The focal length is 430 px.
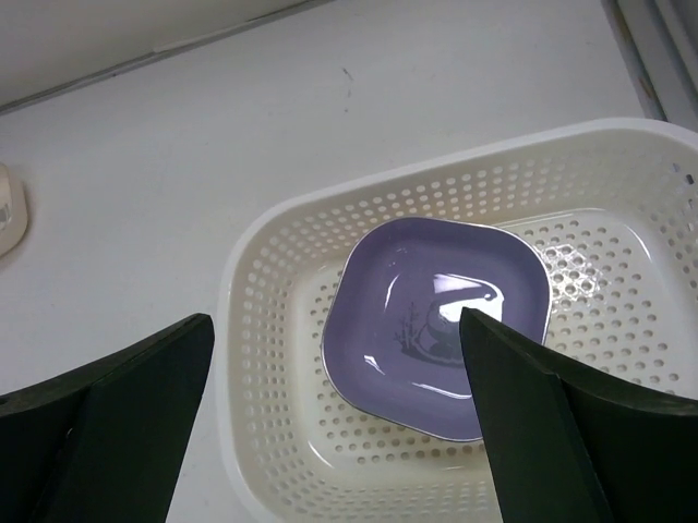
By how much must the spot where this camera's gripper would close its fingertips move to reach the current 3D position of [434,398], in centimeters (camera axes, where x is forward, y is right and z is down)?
(14.2, 6.2, 7.1)

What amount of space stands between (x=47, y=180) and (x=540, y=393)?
26.68 inches

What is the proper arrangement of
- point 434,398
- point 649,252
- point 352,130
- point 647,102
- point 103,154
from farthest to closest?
point 103,154 > point 352,130 > point 647,102 > point 649,252 > point 434,398

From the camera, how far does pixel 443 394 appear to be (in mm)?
292

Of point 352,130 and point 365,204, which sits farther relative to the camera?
point 352,130

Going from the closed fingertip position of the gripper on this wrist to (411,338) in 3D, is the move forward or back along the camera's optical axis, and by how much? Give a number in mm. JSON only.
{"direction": "forward", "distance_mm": 165}

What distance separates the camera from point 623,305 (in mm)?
319

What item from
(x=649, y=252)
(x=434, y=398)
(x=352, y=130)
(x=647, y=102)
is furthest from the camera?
(x=352, y=130)

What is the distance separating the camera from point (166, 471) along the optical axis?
0.364ft

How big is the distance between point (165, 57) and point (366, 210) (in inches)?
16.97

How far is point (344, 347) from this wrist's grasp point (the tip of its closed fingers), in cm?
16.5

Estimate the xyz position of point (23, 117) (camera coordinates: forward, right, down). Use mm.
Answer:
(641, -493, -222)

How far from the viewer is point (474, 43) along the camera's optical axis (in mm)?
438

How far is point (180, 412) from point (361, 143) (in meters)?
0.364

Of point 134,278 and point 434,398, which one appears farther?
point 134,278

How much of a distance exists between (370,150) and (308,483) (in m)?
0.304

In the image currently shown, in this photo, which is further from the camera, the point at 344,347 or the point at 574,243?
the point at 574,243

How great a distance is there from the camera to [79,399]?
0.255 ft

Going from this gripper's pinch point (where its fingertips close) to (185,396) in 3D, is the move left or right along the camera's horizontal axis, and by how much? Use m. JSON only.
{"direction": "left", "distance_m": 0.042}

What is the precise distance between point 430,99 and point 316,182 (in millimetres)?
141

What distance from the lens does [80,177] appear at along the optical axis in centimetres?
55.6

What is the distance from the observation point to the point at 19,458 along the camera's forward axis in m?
0.063

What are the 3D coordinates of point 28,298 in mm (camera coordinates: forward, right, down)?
(515, -389, 40)

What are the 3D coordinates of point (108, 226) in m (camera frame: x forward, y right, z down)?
(0.512, -0.291, -0.046)

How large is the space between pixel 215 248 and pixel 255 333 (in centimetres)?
14.5

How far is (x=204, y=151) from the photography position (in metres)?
0.503

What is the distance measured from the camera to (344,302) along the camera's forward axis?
31.5cm
